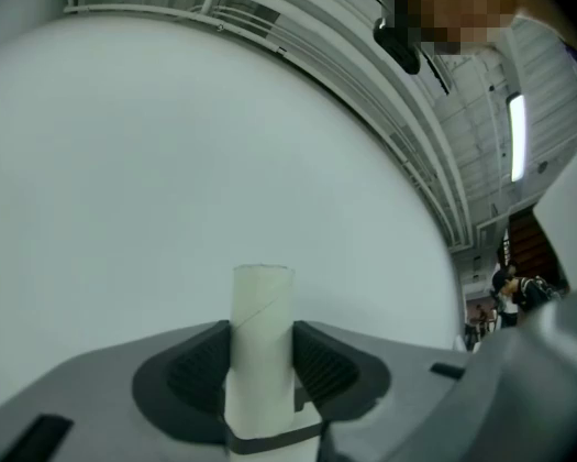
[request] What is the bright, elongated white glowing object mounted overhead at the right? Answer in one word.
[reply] Light
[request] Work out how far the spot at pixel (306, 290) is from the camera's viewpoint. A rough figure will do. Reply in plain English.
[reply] 30 cm.
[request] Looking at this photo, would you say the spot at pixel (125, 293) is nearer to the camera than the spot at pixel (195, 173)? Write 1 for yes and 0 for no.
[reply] 1
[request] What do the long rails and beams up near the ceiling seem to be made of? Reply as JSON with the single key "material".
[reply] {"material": "metal"}
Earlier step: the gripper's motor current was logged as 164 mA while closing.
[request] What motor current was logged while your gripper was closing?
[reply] The logged motor current was 164 mA.
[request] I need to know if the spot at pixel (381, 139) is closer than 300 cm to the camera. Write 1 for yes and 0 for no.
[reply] 1
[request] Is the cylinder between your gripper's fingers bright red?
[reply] No, it isn't.
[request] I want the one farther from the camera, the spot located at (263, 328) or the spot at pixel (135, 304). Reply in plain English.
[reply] The spot at pixel (135, 304) is the farther one.
